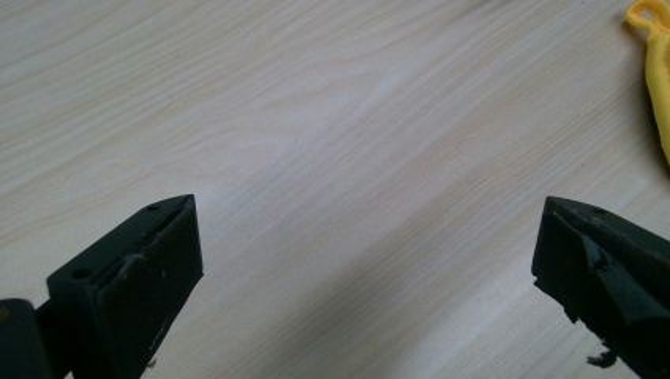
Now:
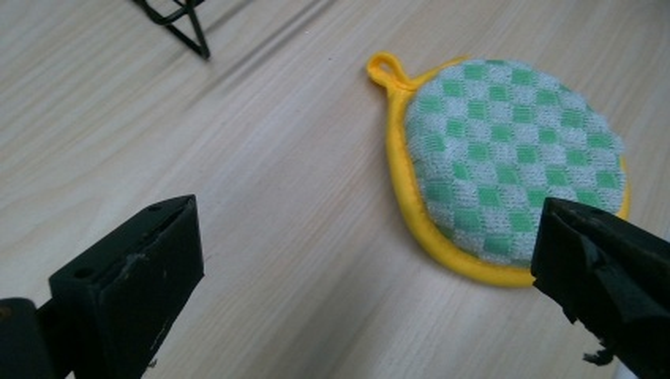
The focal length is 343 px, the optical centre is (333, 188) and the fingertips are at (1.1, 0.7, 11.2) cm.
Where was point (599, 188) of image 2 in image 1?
out of view
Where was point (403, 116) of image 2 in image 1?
[668, 55]
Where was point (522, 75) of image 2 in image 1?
out of view
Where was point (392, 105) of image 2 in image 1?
[656, 46]
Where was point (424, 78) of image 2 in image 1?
out of view
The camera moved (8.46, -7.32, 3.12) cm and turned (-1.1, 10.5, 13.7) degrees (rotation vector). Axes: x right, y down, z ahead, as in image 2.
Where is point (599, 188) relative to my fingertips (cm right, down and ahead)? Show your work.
In image 1: out of view, so can't triangulate
Estimated depth: about 15.1 cm
Right of the camera: about 11.9 cm
Down from the camera: about 0.0 cm
Offset = (right, down, depth) - fingertips = (11.9, 0.0, 15.1) - (1.1, 0.7, 11.2) = (10.8, -0.7, 3.9) cm
If I closed now, would that point be between the fingertips? no
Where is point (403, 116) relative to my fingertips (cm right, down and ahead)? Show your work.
In image 1: (668, 55)
Lens distortion: small
Corrected for the turn = (668, 55) rotated by (1.1, -10.5, -13.7) degrees = (531, 6)
Disparity in x = 531 - 403 = 128 px
Pixels from centre = 531 - 333 = 198 px
Depth = (focal length * move right - pixels from centre * move ahead) / disparity = (343 * 8.46 - 198 * 3.12) / 128 = (2901.78 - 617.76) / 128 = 2284.02 / 128 = 17.8 cm
Right of the camera = (x - centre x) * depth / focal length = (403 - 333) * 17.8 / 343 = 3.6 cm
Down from the camera = (y - centre y) * depth / focal length = (116 - 188) * 17.8 / 343 = -3.7 cm
Offset = (right, down, depth) - fingertips = (3.6, -3.7, 17.8) - (1.1, 0.7, 11.2) = (2.5, -4.4, 6.6) cm
If I closed now, would that point be between the fingertips? no
